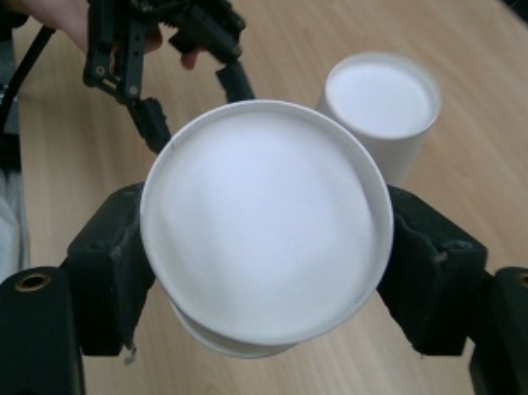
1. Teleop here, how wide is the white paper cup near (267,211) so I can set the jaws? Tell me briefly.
Around 5.4 centimetres, I'd say.
